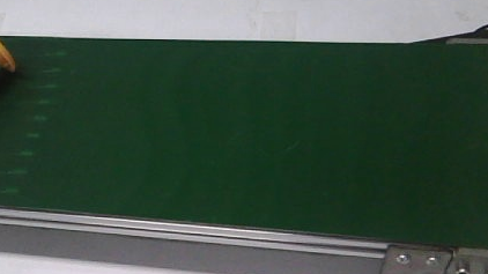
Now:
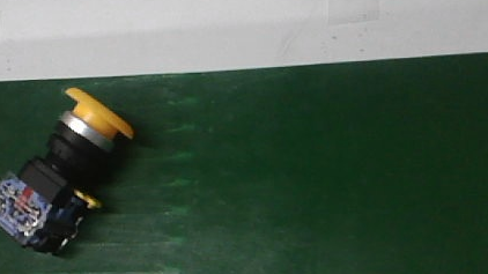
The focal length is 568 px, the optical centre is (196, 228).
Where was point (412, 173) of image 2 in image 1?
[306, 108]
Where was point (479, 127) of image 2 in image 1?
[350, 84]
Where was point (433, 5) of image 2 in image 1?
[330, 39]
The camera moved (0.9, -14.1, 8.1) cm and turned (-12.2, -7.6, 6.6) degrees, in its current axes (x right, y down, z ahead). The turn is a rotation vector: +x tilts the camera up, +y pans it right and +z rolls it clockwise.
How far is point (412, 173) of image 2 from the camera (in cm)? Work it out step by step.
In image 1: (306, 108)
Lens distortion: small
With the camera's turn undone = (306, 108) rotated by (12.2, 7.6, -6.6) degrees = (375, -52)
Shift in y = -52 - 173 = -225 px
Pixels from centre = -52 - 228 = -280 px
Depth = (focal length * move down - pixels from centre * move ahead) / shift = (568 * (-14.1) - (-280) * 8.1) / (-225) = (-8008.8 - (-2268)) / (-225) = -5740.8 / (-225) = 25.5 cm
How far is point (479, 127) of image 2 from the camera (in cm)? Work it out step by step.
In image 1: (350, 84)
Lens distortion: small
With the camera's turn undone = (350, 84) rotated by (12.2, 7.6, -6.6) degrees = (424, -89)
Shift in y = -89 - 127 = -216 px
Pixels from centre = -89 - 228 = -317 px
Depth = (focal length * move down - pixels from centre * move ahead) / shift = (568 * (-14.1) - (-317) * 8.1) / (-216) = (-8008.8 - (-2567.7)) / (-216) = -5441.1 / (-216) = 25.2 cm
